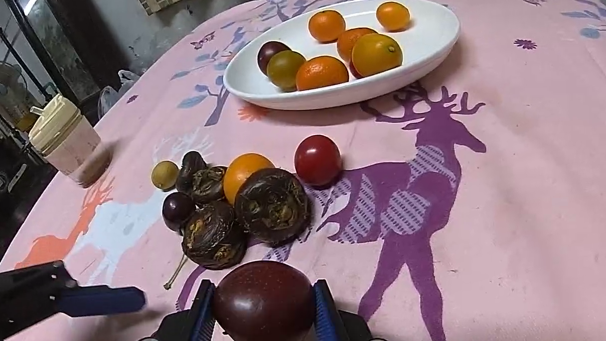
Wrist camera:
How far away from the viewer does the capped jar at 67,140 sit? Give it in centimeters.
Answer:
33.2 cm
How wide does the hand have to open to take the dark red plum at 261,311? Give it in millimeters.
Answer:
35 mm
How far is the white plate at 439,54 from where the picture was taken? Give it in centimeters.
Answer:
18.4 cm
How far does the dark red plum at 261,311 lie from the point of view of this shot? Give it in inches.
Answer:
4.0 in
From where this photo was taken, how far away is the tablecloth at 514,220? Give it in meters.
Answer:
0.121 m
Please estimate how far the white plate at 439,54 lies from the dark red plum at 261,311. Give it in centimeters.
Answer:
21.7 cm
